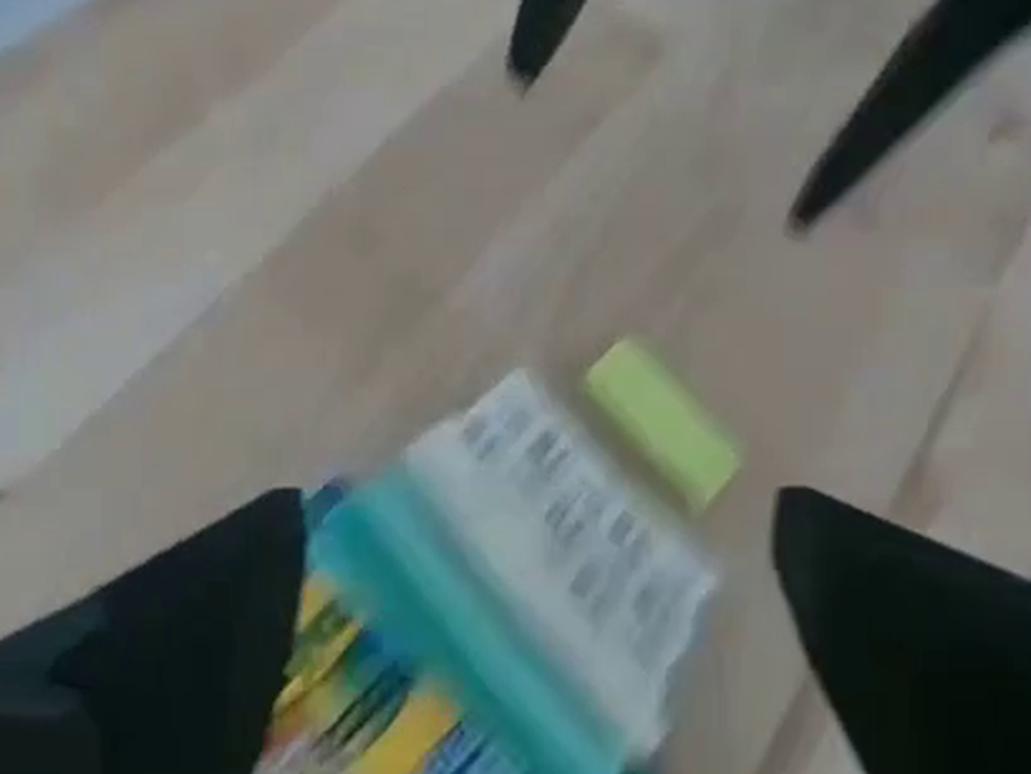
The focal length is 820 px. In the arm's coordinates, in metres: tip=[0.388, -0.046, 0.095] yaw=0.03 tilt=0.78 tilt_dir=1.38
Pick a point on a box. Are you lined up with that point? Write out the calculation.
Box: at (490, 618)
Spot straight below the gripper: (461, 597)
Gap right in the picture ≈ 0.006 m
Gap up in the picture ≈ -0.003 m
Picture right, in the arm's axes = (cos(yaw), sin(yaw)) = (cos(0.03), sin(0.03)) = (1.000, 0.030)
Picture up, in the arm's axes = (-sin(yaw), cos(yaw)) = (-0.030, 1.000)
Move = gap right * picture right + gap up * picture up = 0.006 * (1.000, 0.030) + (-0.003) * (-0.030, 1.000) = (0.006, -0.003) m
New position = tip + move = (0.388, -0.046) + (0.006, -0.003) = (0.394, -0.049) m
Length of the move = sqrt(0.006^2 + (-0.003)^2) = 0.007 m
Lined up (within 0.02 m)? 0.007 < 0.02, so yes
